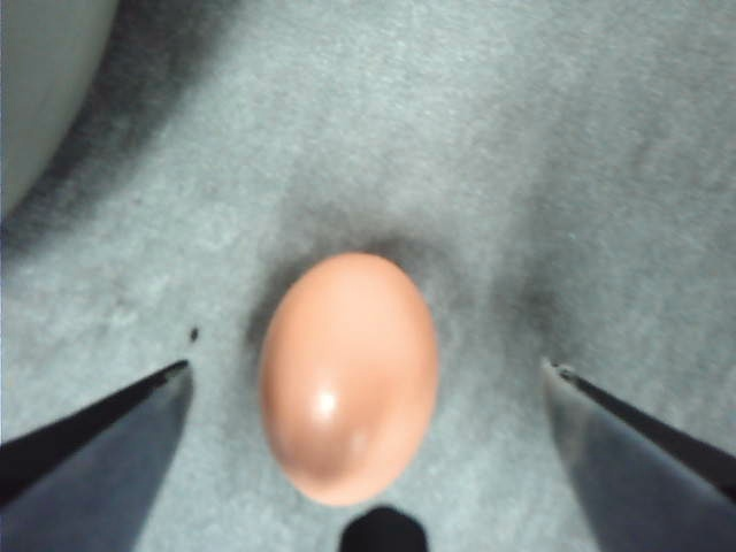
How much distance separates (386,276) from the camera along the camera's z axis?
12.1 cm

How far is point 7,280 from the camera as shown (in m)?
0.155

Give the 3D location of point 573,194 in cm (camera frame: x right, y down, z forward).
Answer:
(5.5, -2.2, 14.5)

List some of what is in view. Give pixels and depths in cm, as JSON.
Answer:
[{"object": "egg", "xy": [349, 377], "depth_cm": 11.2}]

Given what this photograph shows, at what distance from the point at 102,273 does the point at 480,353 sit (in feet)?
0.367

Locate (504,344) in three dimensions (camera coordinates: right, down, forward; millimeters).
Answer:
(35, 20, 145)

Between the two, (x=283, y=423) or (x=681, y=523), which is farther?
(x=283, y=423)

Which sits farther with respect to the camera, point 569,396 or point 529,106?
point 529,106

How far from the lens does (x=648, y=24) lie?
5.73 inches

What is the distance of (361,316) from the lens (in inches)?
4.51

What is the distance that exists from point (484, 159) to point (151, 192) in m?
0.097

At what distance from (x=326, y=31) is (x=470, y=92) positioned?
0.046 meters

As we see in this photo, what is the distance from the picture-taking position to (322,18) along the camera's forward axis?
0.499 ft

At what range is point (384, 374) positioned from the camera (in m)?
0.113

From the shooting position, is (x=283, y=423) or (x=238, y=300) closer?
(x=283, y=423)

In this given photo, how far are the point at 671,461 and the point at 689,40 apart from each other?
0.118 m

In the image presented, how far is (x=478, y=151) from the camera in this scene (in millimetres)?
147

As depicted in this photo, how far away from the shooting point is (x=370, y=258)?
0.410ft
